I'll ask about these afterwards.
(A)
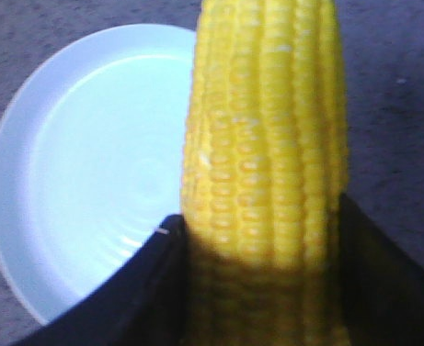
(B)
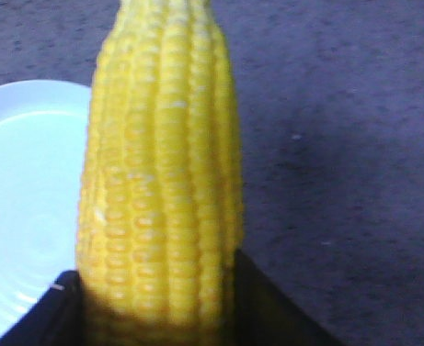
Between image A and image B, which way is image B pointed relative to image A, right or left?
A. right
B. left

A. right

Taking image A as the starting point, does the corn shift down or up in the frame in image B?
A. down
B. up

A. down

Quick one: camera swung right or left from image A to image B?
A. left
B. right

B. right

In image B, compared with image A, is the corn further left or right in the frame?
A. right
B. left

B. left

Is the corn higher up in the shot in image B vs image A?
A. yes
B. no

B. no

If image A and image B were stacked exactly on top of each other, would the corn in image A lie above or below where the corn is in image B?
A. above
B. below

A. above

